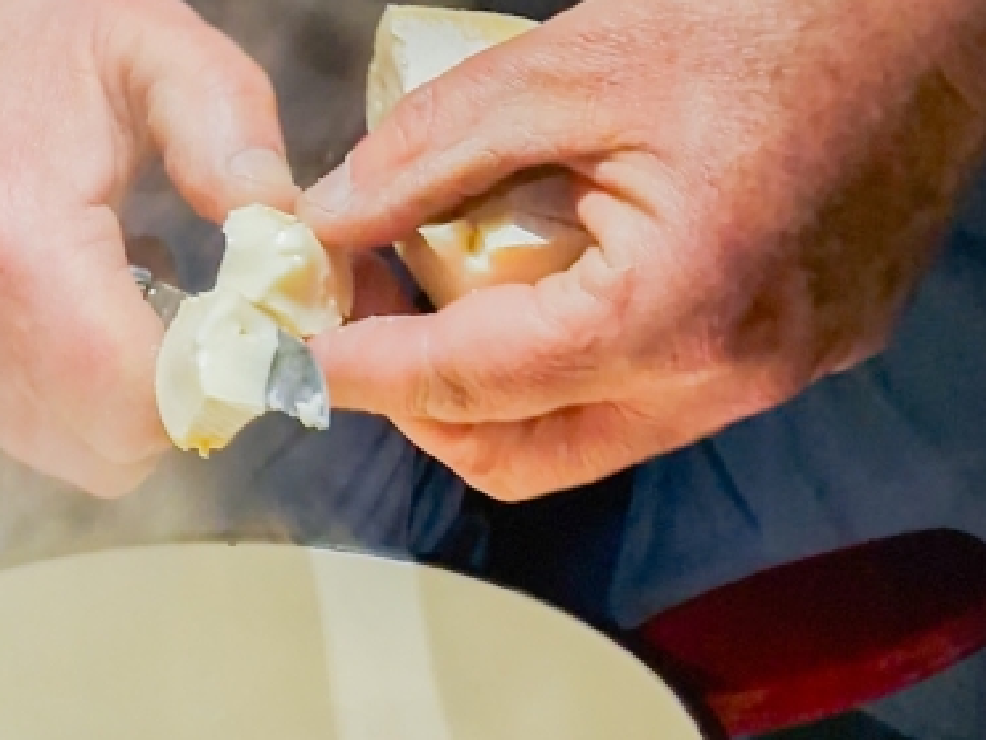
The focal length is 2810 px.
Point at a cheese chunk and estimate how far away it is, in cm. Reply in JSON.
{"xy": [510, 210], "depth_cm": 67.7}
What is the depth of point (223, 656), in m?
0.839
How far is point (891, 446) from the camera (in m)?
0.851
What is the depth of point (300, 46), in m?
0.855
